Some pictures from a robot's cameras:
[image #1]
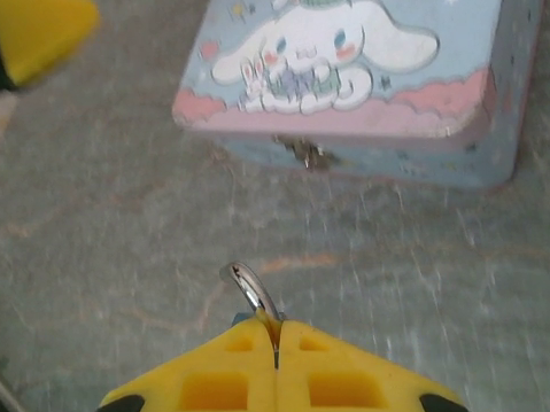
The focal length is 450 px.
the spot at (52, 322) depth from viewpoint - 40.6 cm
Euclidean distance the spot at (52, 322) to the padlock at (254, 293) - 36.7 cm
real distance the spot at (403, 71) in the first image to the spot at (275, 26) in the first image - 8.5 cm
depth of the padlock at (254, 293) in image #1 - 10.5 cm
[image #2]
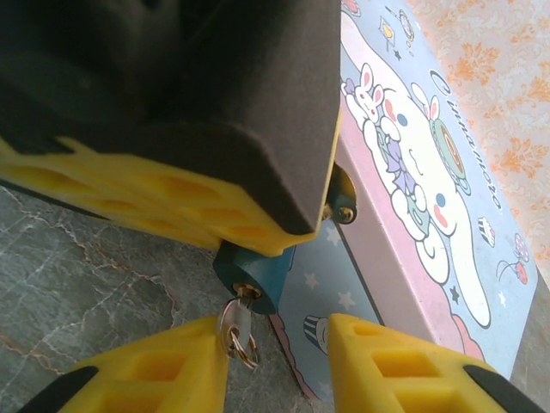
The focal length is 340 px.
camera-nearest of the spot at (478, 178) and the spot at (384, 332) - the spot at (384, 332)
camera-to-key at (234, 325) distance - 8.2 cm
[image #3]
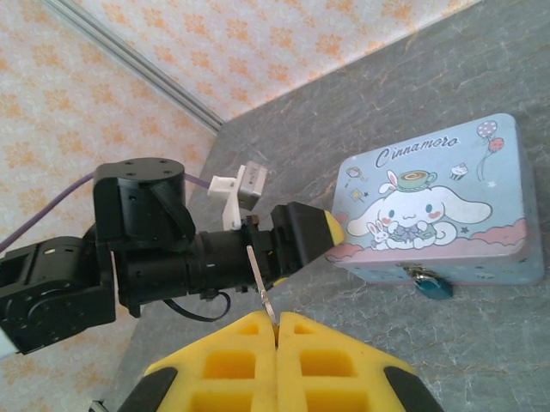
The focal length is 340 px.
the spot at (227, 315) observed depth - 52.3 cm
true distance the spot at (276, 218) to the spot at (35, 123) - 64.2 cm
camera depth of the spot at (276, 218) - 31.0 cm
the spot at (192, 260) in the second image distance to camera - 13.8 cm
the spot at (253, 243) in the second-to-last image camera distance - 6.8 cm
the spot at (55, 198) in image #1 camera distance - 47.1 cm
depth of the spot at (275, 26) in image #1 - 22.8 cm
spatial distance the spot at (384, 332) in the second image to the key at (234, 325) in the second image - 3.6 cm
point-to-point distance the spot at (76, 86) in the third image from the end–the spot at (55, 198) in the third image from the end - 14.5 cm
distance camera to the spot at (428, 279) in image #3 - 29.3 cm
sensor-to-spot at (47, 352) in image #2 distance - 9.9 cm
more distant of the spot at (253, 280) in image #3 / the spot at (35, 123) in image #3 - the spot at (35, 123) in image #3
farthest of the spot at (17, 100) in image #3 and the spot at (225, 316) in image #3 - the spot at (17, 100) in image #3
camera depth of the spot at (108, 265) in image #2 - 11.8 cm
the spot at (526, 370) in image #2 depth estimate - 31.9 cm
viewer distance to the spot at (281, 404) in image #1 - 6.4 cm
